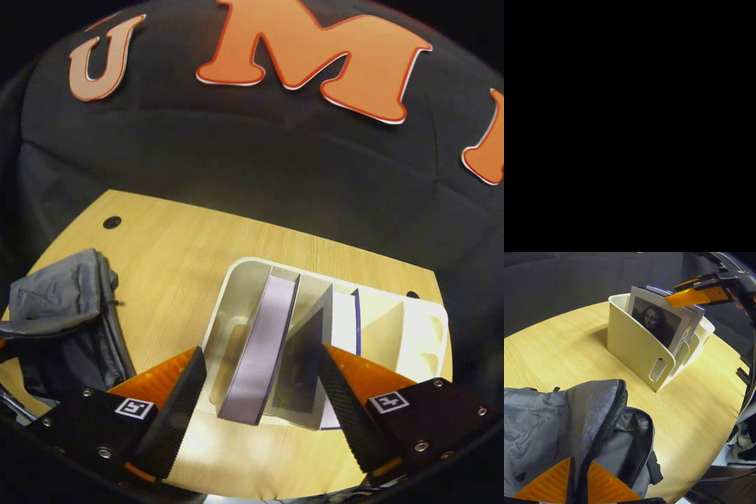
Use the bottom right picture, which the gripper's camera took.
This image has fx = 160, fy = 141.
Prompt: Determine whether the bag at column 536, row 428 or the table at column 557, row 349 is closer to the camera.
Response: bag

Prompt: I want the one farther from the camera, pixel column 620, row 288 or pixel column 540, row 329.
Response: pixel column 620, row 288

Prompt: Estimate how far from the lens pixel column 595, row 321 is. [cm] Just the number.
Response: 58.4

Prompt: Which is nearer to us in this shot, pixel column 700, row 342 or pixel column 622, row 312?
Response: pixel column 622, row 312

Prompt: How far back from the lens is pixel column 530, row 339? [cm] Just the number.
Response: 45.5

Prompt: The bag at column 536, row 428 from the table at column 557, row 349, distance? [cm] Just the number.
Response: 29.8

Prompt: what is distance of pixel column 562, row 488 to the camera
[cm] Just the number.
Response: 7.3

Prompt: How far is it from pixel column 595, row 321 over to pixel column 700, row 342? [cm] Just the number.
Response: 39.2

